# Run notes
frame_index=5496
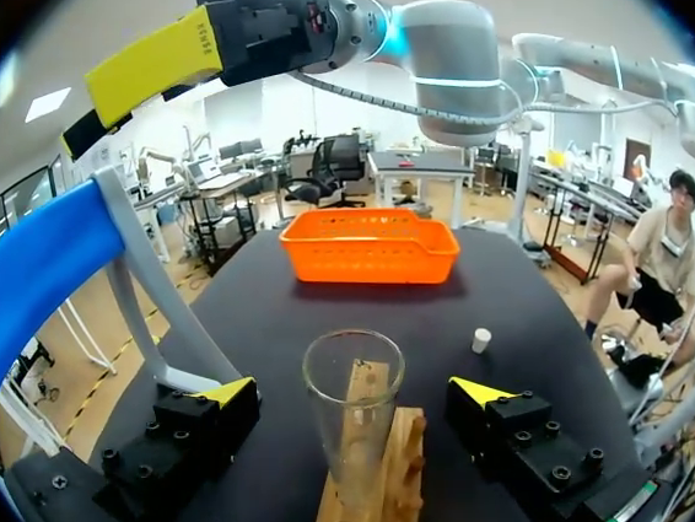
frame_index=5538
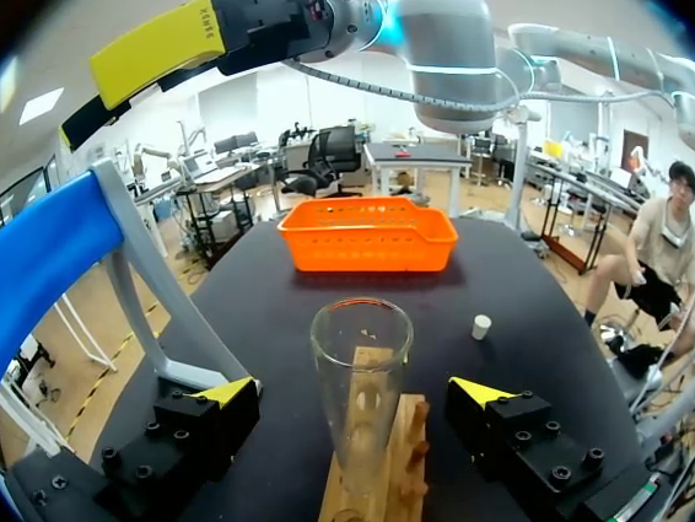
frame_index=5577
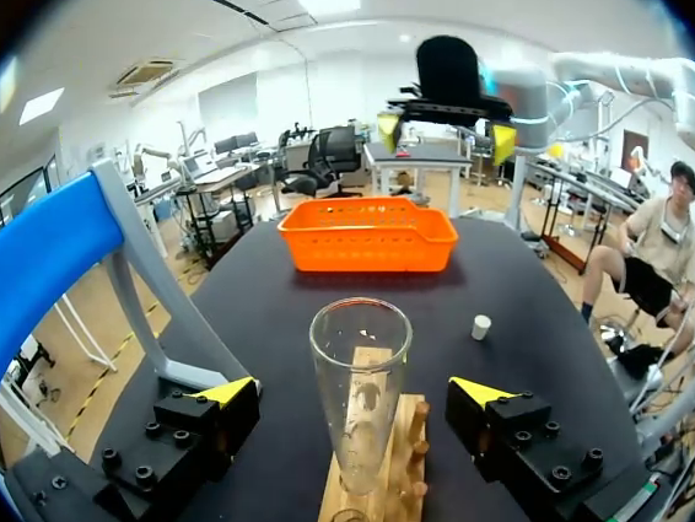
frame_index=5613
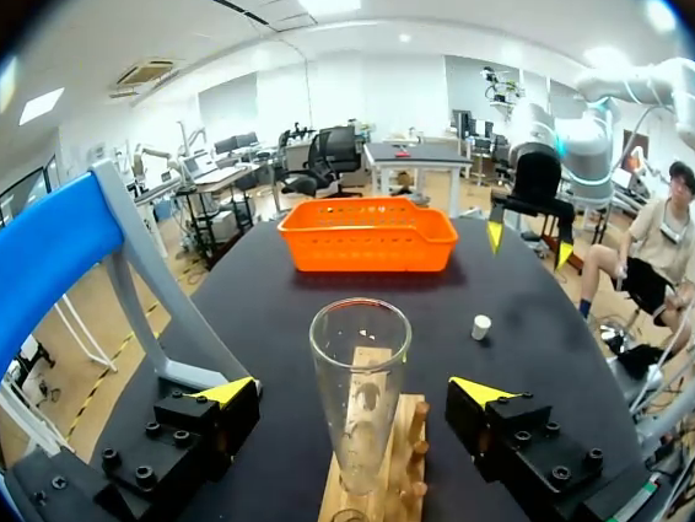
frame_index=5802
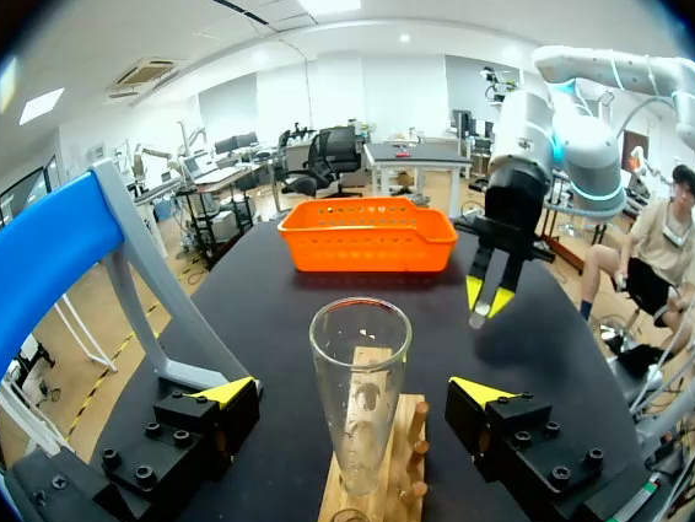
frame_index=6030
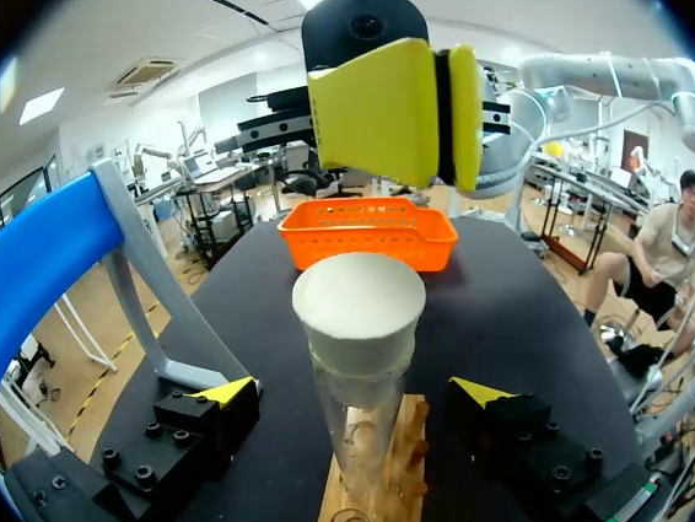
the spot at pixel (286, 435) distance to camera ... 0.21 meters
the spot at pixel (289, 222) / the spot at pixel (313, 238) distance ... 0.07 meters
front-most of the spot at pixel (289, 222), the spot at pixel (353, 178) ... the spot at pixel (289, 222)
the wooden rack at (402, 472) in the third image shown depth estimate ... 0.16 meters
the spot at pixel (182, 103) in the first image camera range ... 4.15 meters
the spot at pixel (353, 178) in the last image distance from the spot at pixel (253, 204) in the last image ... 1.58 meters
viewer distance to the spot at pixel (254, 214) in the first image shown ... 2.76 meters
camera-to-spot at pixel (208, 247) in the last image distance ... 2.21 meters
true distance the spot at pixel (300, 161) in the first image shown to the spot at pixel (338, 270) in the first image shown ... 3.56 meters
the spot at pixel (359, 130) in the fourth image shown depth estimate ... 3.64 meters
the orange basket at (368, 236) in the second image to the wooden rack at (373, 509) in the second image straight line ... 0.35 meters
